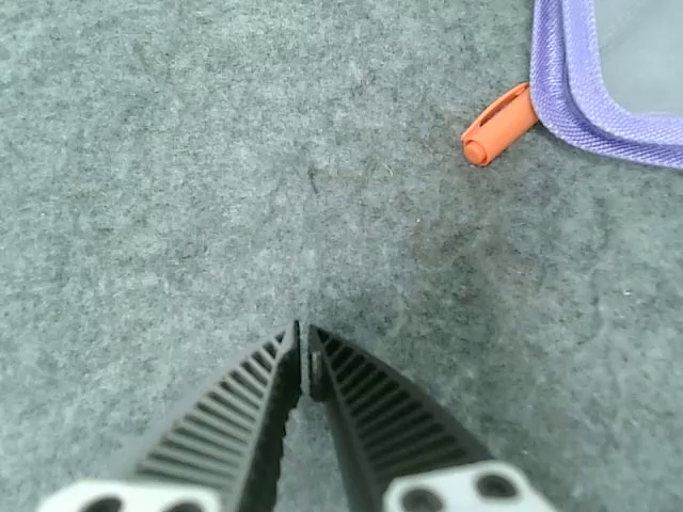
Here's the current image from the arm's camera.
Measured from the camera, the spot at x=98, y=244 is 16.9 centimeters away.
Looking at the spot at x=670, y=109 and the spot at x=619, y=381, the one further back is the spot at x=670, y=109.
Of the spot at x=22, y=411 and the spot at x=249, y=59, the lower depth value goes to the spot at x=22, y=411.
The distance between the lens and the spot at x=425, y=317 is 16.3 centimeters.
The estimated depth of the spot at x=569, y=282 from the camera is 16.7 centimeters.
